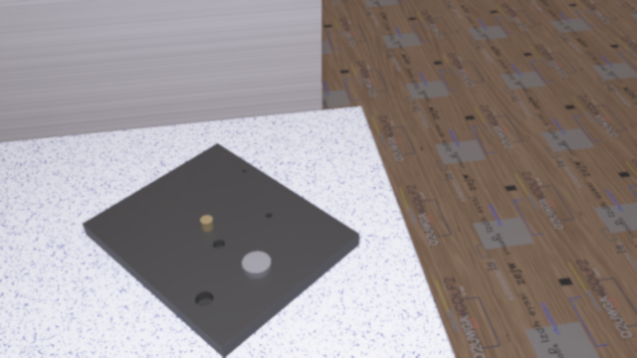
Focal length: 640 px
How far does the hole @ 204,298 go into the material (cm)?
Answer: 1
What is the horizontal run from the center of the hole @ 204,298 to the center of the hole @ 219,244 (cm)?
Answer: 6
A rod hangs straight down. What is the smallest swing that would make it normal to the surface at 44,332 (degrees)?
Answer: 0
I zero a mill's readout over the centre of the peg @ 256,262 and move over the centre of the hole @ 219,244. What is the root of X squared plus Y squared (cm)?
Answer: 4
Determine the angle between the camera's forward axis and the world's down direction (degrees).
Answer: 49
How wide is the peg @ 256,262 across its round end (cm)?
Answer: 2
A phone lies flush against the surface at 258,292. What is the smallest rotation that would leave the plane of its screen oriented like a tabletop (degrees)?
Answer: 0
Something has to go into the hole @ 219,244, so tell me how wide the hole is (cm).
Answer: 1
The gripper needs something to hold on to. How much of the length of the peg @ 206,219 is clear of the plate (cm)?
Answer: 1
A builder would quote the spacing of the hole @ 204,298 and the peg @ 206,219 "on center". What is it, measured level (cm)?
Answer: 8
